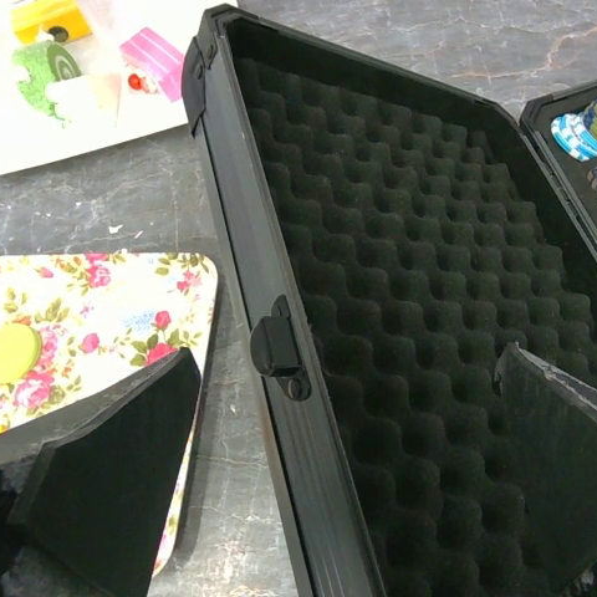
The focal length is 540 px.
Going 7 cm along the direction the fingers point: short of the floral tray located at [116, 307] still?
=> yes
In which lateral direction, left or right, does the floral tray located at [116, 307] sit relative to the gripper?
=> Left, I think.
